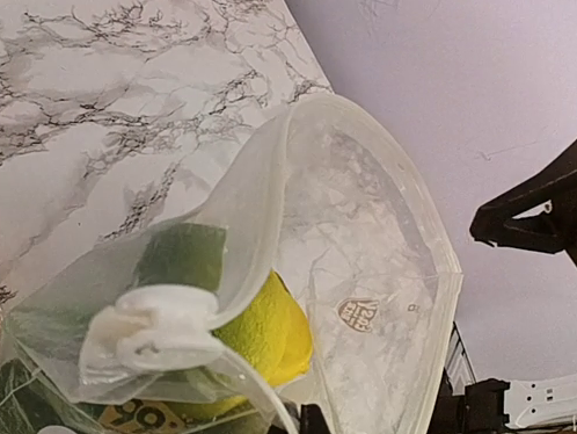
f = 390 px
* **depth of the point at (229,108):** 0.451m.
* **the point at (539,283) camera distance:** 0.574m.
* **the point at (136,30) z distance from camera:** 0.383m.
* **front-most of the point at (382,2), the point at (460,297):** The point at (382,2).
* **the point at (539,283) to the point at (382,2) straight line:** 0.547m.
